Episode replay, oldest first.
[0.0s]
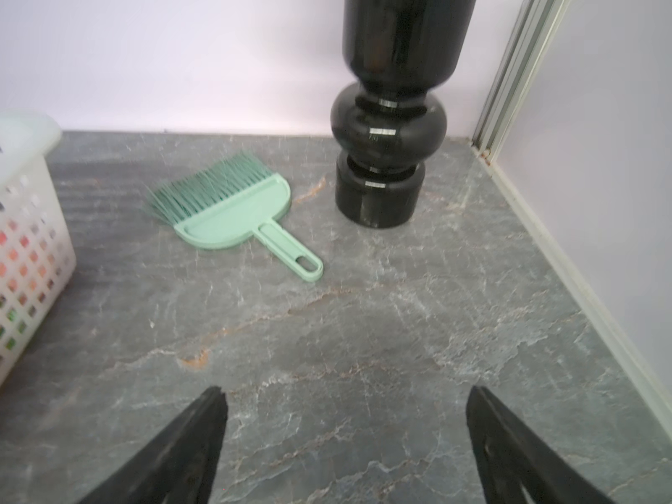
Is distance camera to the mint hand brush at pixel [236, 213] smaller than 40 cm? Yes.
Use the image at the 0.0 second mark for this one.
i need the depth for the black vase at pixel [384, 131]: The depth of the black vase at pixel [384, 131] is 21.6 cm.
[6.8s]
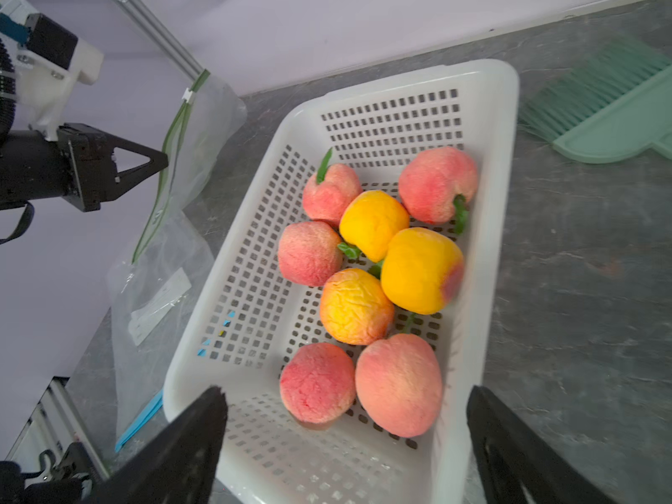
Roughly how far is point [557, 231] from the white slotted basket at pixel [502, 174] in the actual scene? The real-world distance between point [557, 231] and the white slotted basket at pixel [502, 174] is approximately 11.2 cm.
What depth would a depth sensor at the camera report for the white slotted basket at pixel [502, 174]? From the lens, the white slotted basket at pixel [502, 174] is about 18.9 cm away.
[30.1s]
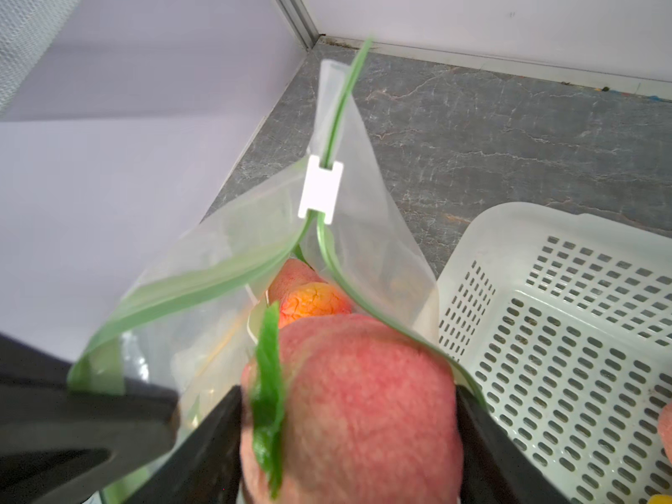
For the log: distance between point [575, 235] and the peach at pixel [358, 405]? From point [575, 235] to the peach at pixel [358, 405] it is 20.4 cm.
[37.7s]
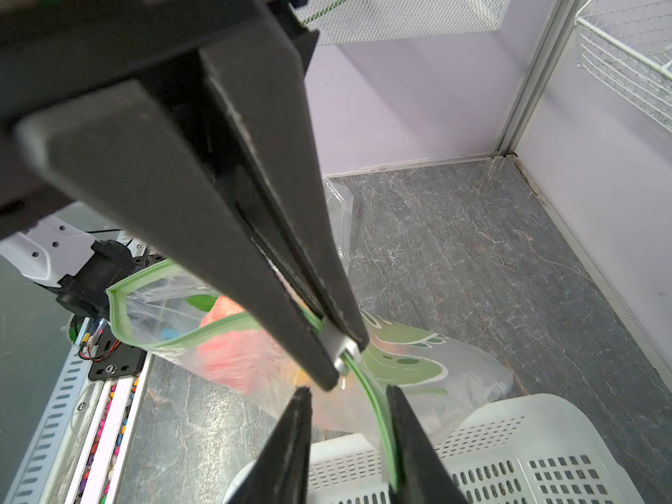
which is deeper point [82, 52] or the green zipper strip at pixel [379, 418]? Of point [82, 52] and the green zipper strip at pixel [379, 418], the more distant from the viewpoint is the green zipper strip at pixel [379, 418].
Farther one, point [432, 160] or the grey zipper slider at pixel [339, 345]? Between point [432, 160] and the grey zipper slider at pixel [339, 345], the object deeper in the scene is point [432, 160].
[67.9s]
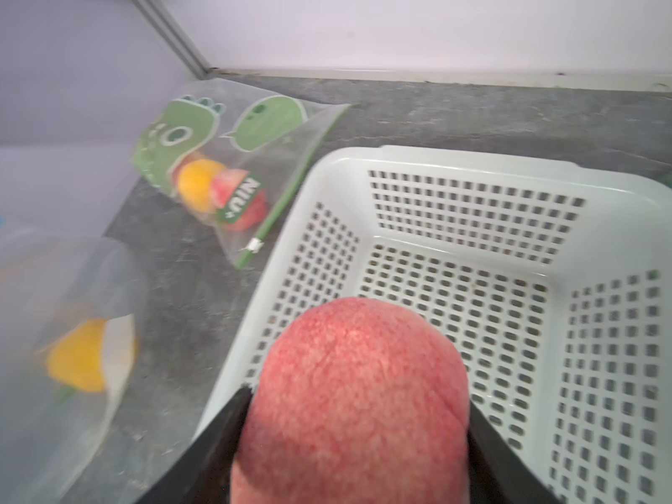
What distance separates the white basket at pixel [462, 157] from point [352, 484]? Taking depth into account, the white basket at pixel [462, 157] and point [352, 484] are 21.6 cm apart.
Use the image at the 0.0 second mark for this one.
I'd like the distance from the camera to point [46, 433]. The z-distance from the camera to point [46, 433] is 17.0 cm.
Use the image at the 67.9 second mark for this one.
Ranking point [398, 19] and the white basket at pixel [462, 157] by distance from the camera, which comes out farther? Between point [398, 19] and the white basket at pixel [462, 157], the one lying at greater depth is point [398, 19].
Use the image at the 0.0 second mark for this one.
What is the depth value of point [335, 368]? The estimated depth of point [335, 368] from the camera is 19.8 cm.
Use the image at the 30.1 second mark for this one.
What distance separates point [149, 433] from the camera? Point [149, 433] has a depth from the camera of 8.5 cm.
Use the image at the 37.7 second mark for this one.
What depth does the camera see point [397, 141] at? The depth at point [397, 141] is 63.5 cm.
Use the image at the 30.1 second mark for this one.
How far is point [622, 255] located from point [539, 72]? The actual distance between point [622, 255] and point [539, 72] is close to 26.9 cm.
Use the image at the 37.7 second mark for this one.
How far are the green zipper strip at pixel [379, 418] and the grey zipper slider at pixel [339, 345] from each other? The estimated distance from the grey zipper slider at pixel [339, 345] to the green zipper strip at pixel [379, 418] is 2.2 cm.
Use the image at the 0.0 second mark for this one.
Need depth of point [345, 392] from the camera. Point [345, 392] appears at a camera distance of 18.8 cm.
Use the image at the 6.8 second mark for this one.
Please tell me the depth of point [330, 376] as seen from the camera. The z-distance from the camera to point [330, 376] is 24.1 cm.
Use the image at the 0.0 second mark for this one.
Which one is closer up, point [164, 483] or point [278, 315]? Of point [164, 483] and point [278, 315], the one in front from the camera's view is point [164, 483].
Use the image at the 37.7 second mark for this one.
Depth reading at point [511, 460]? From the look of it, point [511, 460] is 33.0 cm from the camera.
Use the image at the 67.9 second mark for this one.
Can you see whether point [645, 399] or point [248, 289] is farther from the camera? Of point [645, 399] and point [248, 289], the more remote from the camera is point [248, 289].
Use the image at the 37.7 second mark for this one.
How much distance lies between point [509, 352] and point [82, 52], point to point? Taking depth into account, point [509, 352] and point [82, 52] are 48.8 cm apart.
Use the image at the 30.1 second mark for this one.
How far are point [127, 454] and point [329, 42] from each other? Taking depth into account, point [127, 454] and point [329, 42] are 63.1 cm apart.
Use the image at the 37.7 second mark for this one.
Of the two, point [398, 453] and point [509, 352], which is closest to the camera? Comparing point [398, 453] with point [509, 352], the nearer to the camera is point [398, 453].
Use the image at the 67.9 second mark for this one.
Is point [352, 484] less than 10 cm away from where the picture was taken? Yes.
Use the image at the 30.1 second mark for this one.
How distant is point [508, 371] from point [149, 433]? A straight line from point [149, 433] to point [508, 371] would be 28.7 cm long.
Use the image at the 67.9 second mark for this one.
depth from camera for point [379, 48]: The distance from the camera to point [379, 48] is 41.1 cm.
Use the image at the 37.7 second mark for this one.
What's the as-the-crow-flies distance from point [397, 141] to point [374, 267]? Point [397, 141] and point [374, 267] are 30.6 cm apart.
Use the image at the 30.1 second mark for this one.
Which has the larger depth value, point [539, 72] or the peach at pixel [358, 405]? Between the peach at pixel [358, 405] and point [539, 72], the one that lies farther from the camera is point [539, 72].
